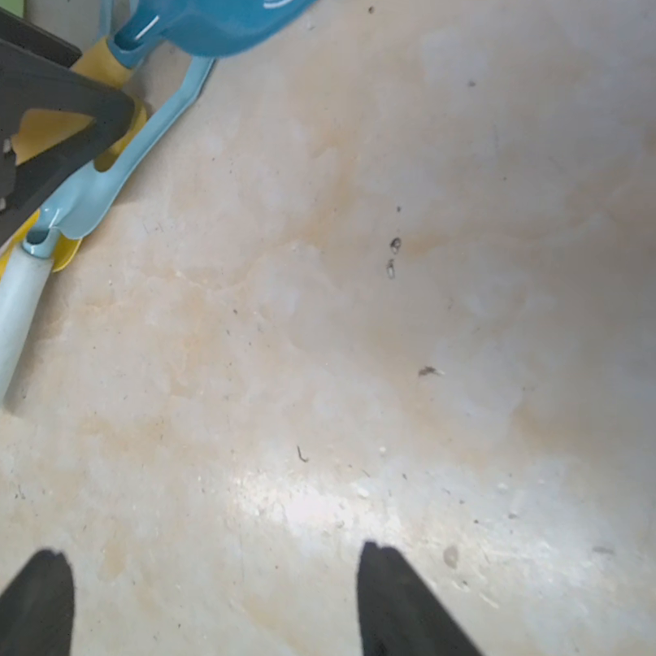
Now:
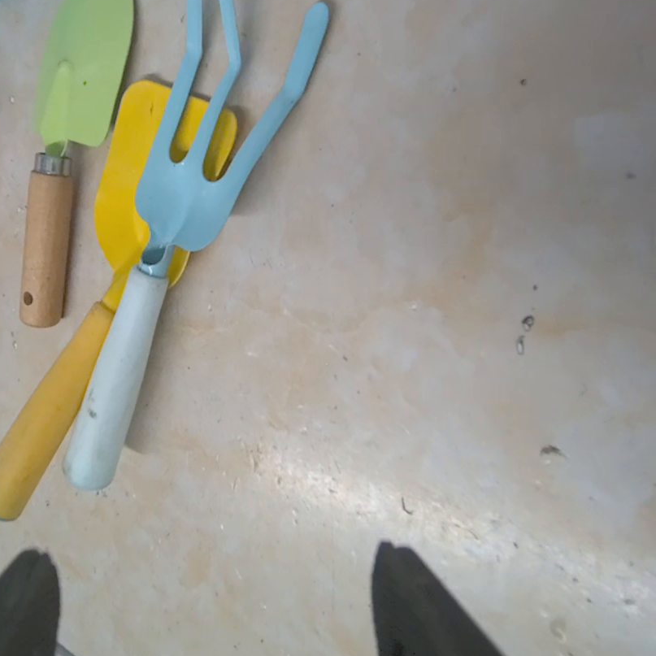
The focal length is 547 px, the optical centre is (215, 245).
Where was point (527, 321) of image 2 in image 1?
[395, 244]
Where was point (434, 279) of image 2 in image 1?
[309, 216]
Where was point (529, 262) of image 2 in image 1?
[391, 184]
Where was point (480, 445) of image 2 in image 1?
[364, 378]
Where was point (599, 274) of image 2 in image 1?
[453, 185]
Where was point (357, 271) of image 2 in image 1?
[240, 220]
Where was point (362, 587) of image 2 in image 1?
[268, 548]
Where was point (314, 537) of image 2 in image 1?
[221, 504]
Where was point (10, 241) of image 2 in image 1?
out of view
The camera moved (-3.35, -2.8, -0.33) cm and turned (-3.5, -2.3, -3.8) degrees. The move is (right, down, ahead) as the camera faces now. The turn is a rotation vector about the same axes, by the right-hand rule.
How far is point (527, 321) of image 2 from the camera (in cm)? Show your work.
Match in image 1: (395, 244)
Lens distortion: small
With the camera's turn undone = (395, 244) rotated by (3.5, 2.3, 3.8) degrees = (421, 223)
Disparity in x = 421 - 527 = -106 px
Pixels from centre = 421 - 215 = 206 px
Depth = (focal length · move right - pixels from centre · move ahead) / disparity = (547 · (-3.35) - 206 · (-0.33)) / (-106) = (-1832.45 - (-67.98)) / (-106) = -1764.47 / (-106) = 16.6 cm
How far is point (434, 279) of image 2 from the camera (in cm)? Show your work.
Match in image 1: (309, 216)
Lens distortion: small
With the camera's turn undone = (309, 216) rotated by (3.5, 2.3, 3.8) degrees = (335, 189)
Disparity in x = 335 - 434 = -99 px
Pixels from centre = 335 - 215 = 120 px
Depth = (focal length · move right - pixels from centre · move ahead) / disparity = (547 · (-3.35) - 120 · (-0.33)) / (-99) = (-1832.45 - (-39.6)) / (-99) = -1792.85 / (-99) = 18.1 cm
